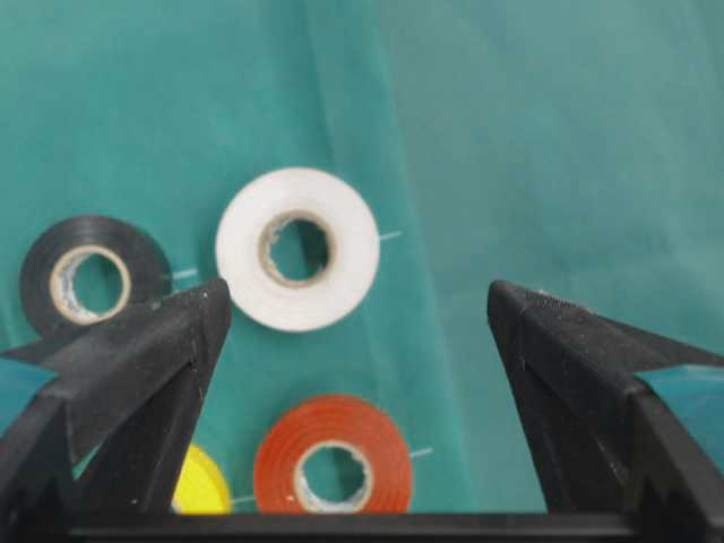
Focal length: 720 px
Query: Estimate the camera's range to the tape @ column 296, row 250. Spell it out.
Result: thirty-six centimetres
Query: Tell me if the black roll @ column 96, row 282 is nearer to the camera than 80 centimetres. (yes/no)
Result: yes
Query: Find the distance between the orange roll @ column 334, row 468 and the camera. Spell it out.
Result: thirty-six centimetres
Query: how far is the yellow roll @ column 201, row 488 from point column 241, row 292 in real life
Spell it out.
Result: ten centimetres
Query: From this vantage point, how far off is point column 377, row 153? Spell it out.
Result: thirty-seven centimetres
Query: Give an estimate of the distance between the orange roll @ column 334, row 468 and the black roll @ column 96, row 282. Spell it out.
Result: fifteen centimetres
Query: Estimate the camera's range to the yellow roll @ column 201, row 488. Spell it out.
Result: thirty-four centimetres
